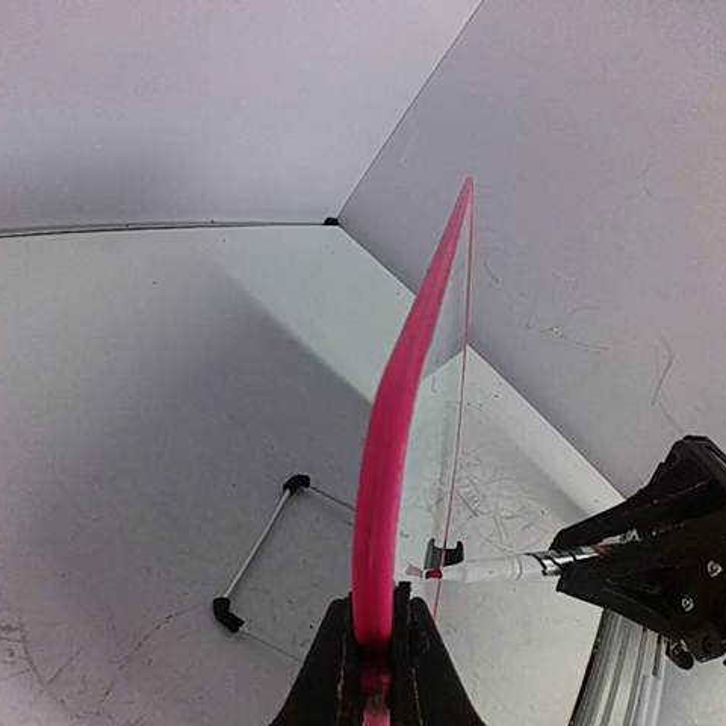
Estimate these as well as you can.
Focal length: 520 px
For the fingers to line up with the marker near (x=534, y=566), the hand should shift 57 millimetres right.
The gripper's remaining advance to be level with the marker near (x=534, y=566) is 63 millimetres.
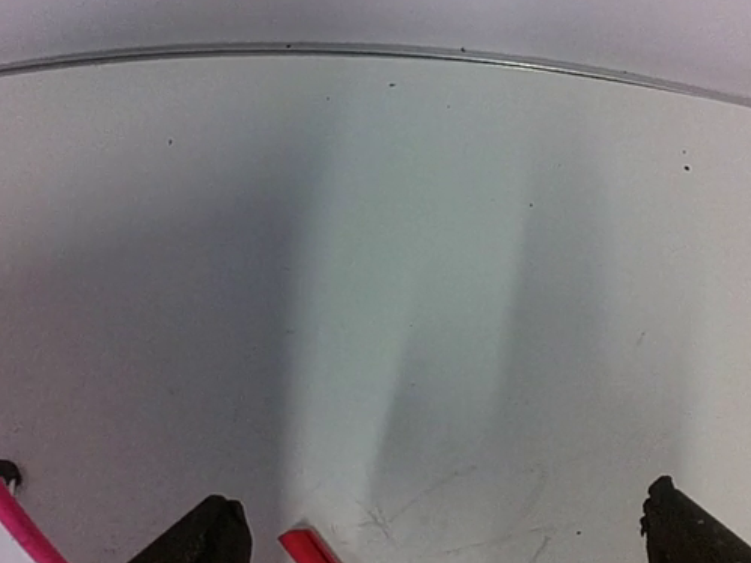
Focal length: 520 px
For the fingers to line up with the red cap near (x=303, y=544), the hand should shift 64 millimetres left.
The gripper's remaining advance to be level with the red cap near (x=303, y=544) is 67 millimetres.
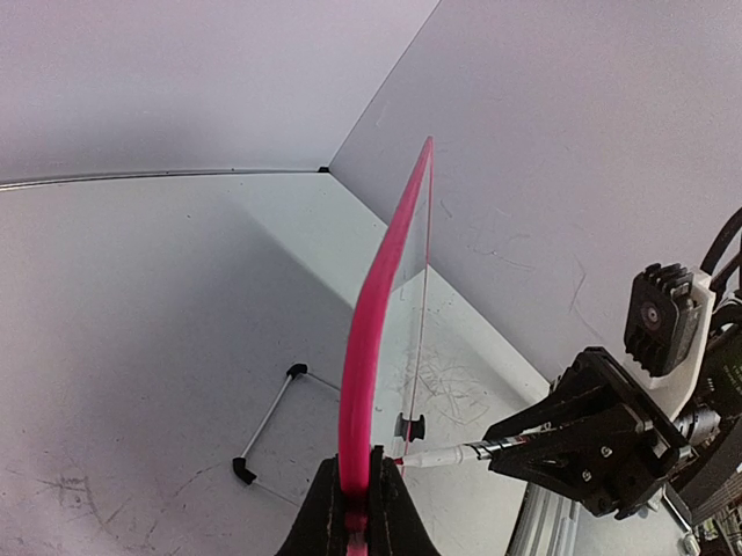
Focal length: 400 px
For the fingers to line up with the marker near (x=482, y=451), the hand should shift 60 millimetres right.
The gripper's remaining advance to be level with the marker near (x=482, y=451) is 58 millimetres.
